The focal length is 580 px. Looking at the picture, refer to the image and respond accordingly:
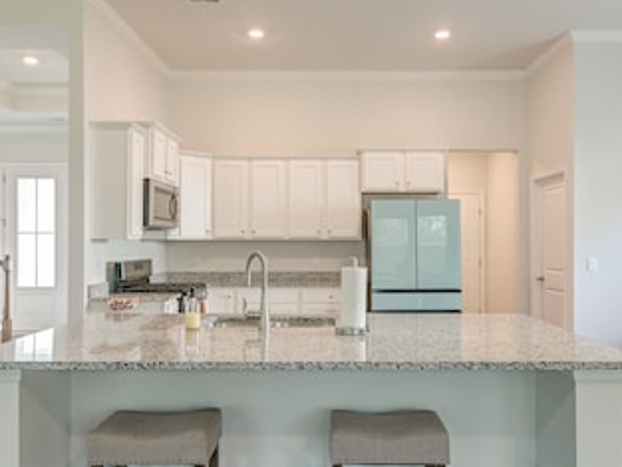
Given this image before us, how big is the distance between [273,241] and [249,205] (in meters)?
0.48

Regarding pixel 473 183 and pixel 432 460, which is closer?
pixel 432 460

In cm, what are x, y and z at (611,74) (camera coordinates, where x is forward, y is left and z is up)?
(496, -266, 141)

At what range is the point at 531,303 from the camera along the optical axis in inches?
233

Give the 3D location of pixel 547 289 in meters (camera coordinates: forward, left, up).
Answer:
(5.61, -2.36, -0.55)

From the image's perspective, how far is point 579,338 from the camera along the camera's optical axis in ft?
7.79

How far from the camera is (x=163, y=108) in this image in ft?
20.0

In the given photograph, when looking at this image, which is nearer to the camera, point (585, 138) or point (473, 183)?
point (585, 138)

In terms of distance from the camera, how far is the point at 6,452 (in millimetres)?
2135

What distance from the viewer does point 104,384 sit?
99.3 inches

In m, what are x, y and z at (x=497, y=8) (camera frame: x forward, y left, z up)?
(4.39, -1.46, 1.75)

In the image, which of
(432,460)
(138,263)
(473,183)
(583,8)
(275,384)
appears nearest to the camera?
(432,460)

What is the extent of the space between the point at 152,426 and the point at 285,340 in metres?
0.59

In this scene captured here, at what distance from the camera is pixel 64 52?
463cm

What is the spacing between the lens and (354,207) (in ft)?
19.2

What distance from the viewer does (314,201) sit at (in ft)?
19.3

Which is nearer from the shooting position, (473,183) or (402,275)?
(402,275)

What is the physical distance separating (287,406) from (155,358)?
0.70 metres

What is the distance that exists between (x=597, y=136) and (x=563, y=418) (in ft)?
11.7

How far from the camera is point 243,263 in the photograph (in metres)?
6.07

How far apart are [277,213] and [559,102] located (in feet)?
9.59

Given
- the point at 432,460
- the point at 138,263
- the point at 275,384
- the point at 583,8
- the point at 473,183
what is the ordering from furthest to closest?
the point at 473,183, the point at 138,263, the point at 583,8, the point at 275,384, the point at 432,460

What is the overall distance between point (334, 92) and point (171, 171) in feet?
6.51
